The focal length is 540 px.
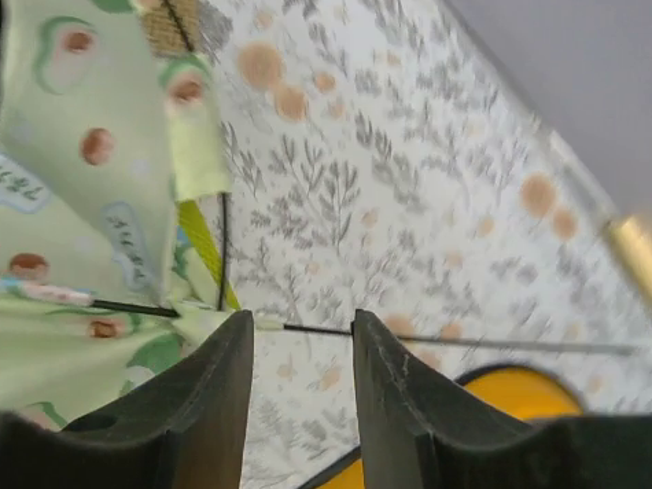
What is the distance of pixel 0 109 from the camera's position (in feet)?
0.837

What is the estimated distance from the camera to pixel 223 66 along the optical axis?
45.2cm

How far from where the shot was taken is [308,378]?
1.485ft

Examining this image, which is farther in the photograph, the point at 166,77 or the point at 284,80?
the point at 284,80

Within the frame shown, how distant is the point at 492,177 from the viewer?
1.699 ft

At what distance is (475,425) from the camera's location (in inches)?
2.90

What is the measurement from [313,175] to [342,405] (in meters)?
0.199

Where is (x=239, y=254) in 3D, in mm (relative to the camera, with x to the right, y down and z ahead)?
(-72, 9, 444)

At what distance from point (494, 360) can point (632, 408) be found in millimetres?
170

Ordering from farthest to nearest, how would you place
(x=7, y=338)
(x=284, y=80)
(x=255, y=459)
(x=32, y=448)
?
(x=284, y=80) → (x=255, y=459) → (x=7, y=338) → (x=32, y=448)

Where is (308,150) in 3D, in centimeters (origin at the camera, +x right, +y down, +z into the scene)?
(-1.6, -8.1, 46.8)

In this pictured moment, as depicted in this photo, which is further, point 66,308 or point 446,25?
point 446,25

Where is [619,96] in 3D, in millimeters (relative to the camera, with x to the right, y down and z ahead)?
(254, -127, 472)

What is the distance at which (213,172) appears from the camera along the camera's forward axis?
0.861 ft

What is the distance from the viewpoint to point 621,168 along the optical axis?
20.49 inches

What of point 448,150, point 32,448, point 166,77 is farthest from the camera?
point 448,150

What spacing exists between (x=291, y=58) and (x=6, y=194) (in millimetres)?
280

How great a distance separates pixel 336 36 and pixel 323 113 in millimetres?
73

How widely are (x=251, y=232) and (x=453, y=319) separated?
0.200 m

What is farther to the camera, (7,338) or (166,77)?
(166,77)

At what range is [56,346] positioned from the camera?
0.832ft

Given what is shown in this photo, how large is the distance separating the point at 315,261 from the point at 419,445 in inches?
15.68

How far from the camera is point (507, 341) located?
0.510 metres
